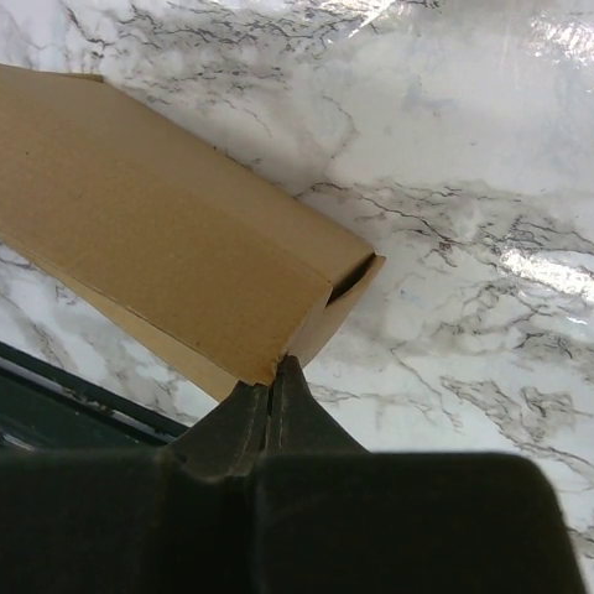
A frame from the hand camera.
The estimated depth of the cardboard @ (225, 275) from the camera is 6 inches.
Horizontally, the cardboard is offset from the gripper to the left.
